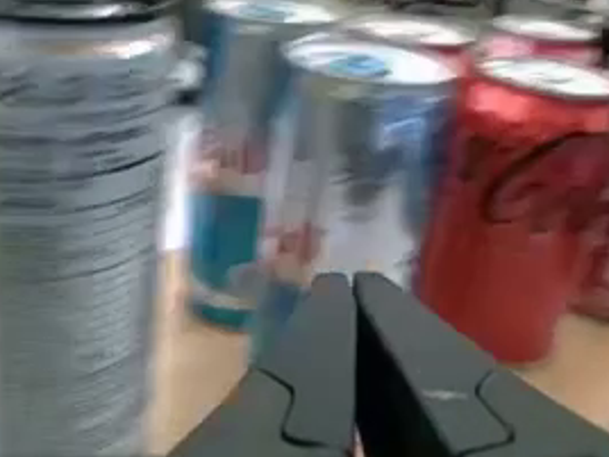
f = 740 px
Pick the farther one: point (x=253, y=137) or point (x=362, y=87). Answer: Point (x=253, y=137) is more distant.
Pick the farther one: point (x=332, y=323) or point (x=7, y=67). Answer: Point (x=7, y=67) is more distant.
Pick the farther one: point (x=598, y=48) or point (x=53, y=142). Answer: Point (x=598, y=48) is more distant.
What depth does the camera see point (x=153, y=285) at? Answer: Roughly 169 mm.
